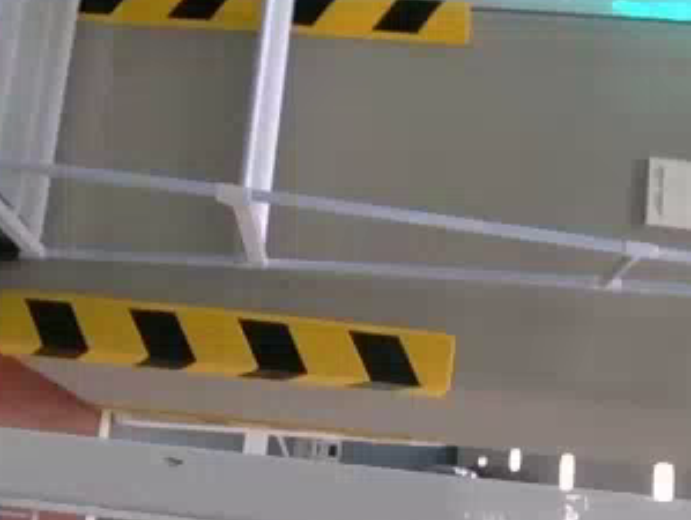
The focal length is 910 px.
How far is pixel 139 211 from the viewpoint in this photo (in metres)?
1.606

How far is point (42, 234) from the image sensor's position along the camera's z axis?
5.240ft

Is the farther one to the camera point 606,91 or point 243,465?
point 606,91

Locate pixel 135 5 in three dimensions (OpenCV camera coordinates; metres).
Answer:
(-0.401, -0.479, 1.748)

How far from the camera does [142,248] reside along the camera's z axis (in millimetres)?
1584

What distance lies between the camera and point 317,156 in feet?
5.350

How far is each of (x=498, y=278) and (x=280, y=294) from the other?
0.361 metres

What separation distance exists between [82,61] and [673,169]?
1069mm

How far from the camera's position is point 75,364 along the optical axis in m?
1.594

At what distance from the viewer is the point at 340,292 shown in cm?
155.1

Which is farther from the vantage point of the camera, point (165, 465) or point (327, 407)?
point (327, 407)

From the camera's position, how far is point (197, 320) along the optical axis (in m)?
1.551

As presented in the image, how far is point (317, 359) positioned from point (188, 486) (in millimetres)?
1330

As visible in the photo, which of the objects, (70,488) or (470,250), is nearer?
(70,488)

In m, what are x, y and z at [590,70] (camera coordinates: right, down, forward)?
(0.427, -0.329, 1.693)

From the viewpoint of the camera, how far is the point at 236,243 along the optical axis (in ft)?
5.182

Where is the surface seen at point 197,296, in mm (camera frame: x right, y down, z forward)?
(-257, 65, 1561)

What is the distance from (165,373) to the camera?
159.5cm

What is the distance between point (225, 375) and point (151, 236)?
0.279 m

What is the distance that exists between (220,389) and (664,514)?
5.006 ft

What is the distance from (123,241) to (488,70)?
71.7 centimetres
